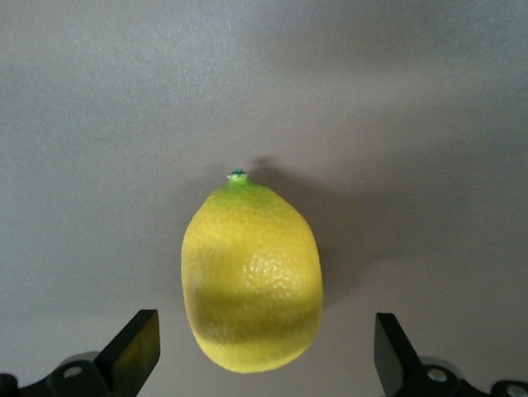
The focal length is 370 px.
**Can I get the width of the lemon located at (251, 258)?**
approx. 57 millimeters

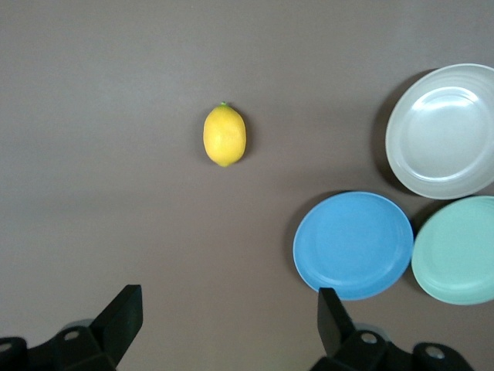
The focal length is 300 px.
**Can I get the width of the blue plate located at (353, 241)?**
approx. 196 millimeters

